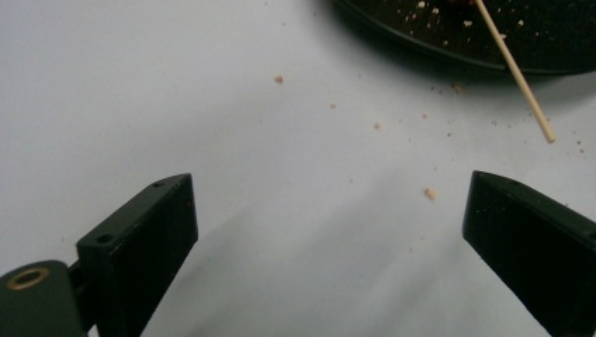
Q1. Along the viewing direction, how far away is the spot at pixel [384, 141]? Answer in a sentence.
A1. Relative to the camera, the spot at pixel [384, 141] sits at a depth of 14.5 cm.

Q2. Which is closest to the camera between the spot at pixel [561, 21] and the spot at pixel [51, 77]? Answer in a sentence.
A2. From the camera's viewpoint, the closer of the spot at pixel [561, 21] and the spot at pixel [51, 77] is the spot at pixel [51, 77].

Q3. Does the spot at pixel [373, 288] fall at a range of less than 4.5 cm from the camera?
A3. no

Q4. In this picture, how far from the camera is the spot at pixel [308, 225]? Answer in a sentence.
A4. Along the camera's viewing axis, the spot at pixel [308, 225] is 12.1 cm out.

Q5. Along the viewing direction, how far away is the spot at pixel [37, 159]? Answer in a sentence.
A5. From the viewpoint of this photo, the spot at pixel [37, 159] is 12.8 cm away.

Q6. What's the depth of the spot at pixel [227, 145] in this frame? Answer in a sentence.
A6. The spot at pixel [227, 145] has a depth from the camera of 13.8 cm.

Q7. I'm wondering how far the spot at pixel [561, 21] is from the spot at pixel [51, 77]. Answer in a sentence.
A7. The real-world distance between the spot at pixel [51, 77] and the spot at pixel [561, 21] is approximately 29.1 cm.

